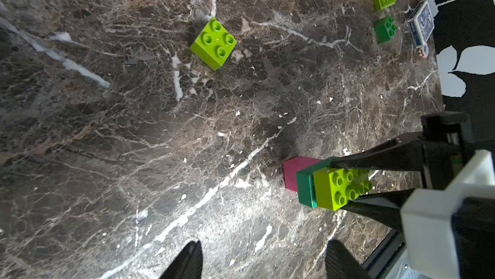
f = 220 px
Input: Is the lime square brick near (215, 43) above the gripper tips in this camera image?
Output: yes
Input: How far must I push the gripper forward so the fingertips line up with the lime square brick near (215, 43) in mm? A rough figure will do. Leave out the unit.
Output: 153
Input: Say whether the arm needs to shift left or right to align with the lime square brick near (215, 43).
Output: left
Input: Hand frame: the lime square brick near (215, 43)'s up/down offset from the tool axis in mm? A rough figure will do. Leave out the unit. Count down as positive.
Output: -60
